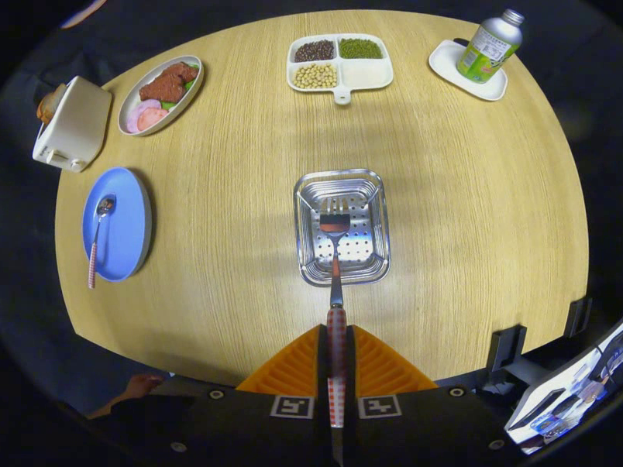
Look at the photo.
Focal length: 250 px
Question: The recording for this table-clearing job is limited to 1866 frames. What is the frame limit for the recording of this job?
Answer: 1866 frames.

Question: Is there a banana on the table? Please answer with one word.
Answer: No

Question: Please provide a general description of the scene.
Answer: A gripper with orange fingers holds a fork over a perforated metal basket at the centre of a light wood-grain table. Around the table are a blue plate with a spoon, an oval dish of food, a white toaster, a divided white tray and a green and silver bottle on a small white dish. The area surrounding the table is mostly dark.

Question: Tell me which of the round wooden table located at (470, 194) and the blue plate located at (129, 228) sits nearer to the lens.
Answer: the round wooden table

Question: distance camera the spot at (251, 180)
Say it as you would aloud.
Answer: thirty-one centimetres

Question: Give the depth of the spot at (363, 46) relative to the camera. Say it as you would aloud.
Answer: twenty-eight centimetres

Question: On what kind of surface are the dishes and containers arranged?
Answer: A light wood-grain tabletop.

